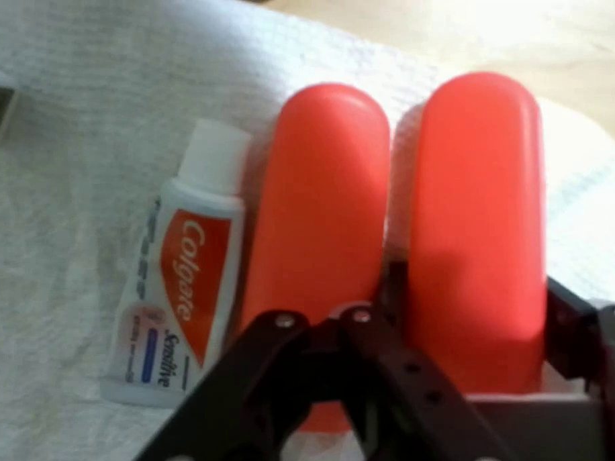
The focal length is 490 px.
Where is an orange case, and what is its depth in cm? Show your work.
Location: (476, 200)
Opposite edges: (411, 231), (543, 234)
Span in the image = √((543 - 411)² + (234 - 231)²) = 132 px
Actual span ≈ 3.8 cm
Depth = focal length × actual span / span in the image = 490 × 3.8 / 132 = 14.1 cm
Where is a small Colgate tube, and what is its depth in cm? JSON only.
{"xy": [173, 288], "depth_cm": 15.9}
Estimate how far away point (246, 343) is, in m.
0.11
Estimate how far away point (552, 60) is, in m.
0.17
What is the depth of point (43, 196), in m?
0.16
